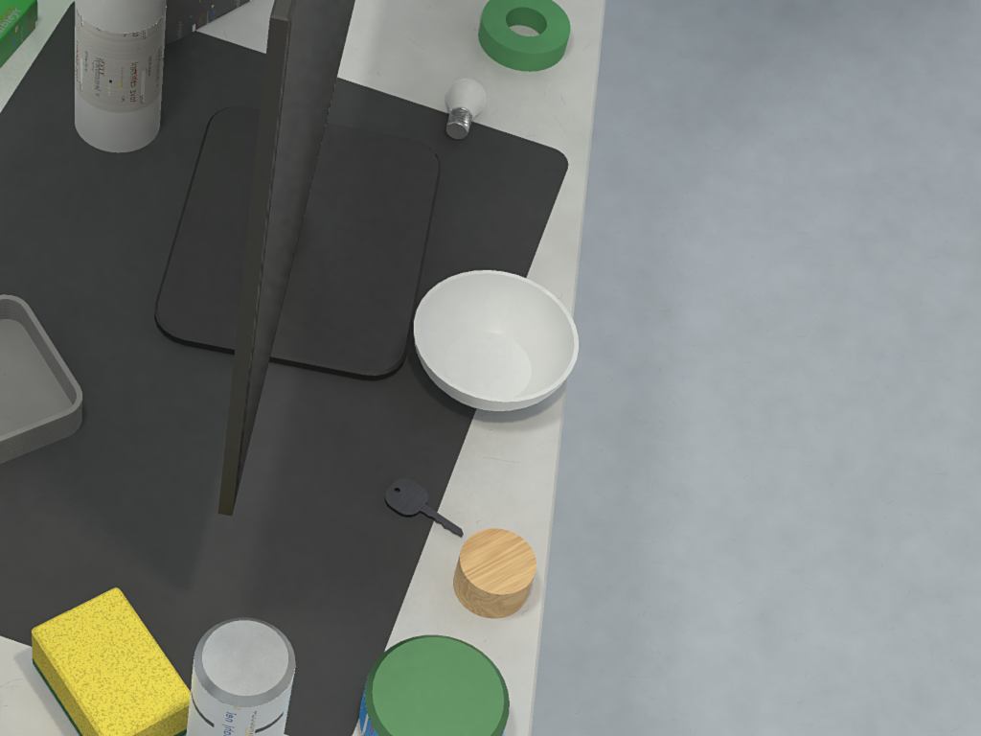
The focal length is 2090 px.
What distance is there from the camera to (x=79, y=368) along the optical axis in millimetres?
1352

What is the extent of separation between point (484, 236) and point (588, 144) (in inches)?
5.08

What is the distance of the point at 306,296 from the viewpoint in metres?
1.405

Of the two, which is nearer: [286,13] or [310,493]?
[286,13]

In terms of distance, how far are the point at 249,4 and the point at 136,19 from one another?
220mm

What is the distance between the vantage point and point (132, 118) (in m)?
1.447

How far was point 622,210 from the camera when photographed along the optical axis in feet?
7.989

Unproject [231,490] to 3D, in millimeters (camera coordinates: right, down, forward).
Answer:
(-143, 67, 1150)

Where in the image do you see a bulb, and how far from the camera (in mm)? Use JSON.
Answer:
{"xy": [464, 106], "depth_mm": 1520}

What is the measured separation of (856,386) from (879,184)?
1.057ft

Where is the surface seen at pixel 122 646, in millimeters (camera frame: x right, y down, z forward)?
(-210, 159, 1191)

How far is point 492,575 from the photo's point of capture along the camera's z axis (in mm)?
1273

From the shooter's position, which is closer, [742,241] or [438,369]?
[438,369]

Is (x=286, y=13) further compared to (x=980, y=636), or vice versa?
(x=980, y=636)

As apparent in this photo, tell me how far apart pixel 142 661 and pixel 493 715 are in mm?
204

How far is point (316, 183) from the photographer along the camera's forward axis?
1469mm

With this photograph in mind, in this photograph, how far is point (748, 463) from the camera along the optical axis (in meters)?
2.238

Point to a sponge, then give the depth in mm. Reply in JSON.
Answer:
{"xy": [110, 671], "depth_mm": 1180}

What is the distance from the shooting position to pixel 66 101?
1.492 metres
